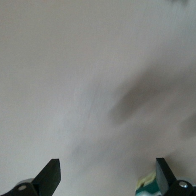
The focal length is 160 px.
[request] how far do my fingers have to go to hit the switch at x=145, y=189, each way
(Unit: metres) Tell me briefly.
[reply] The fingertips need to go 0.042 m right, 0.044 m down and 0.018 m forward.
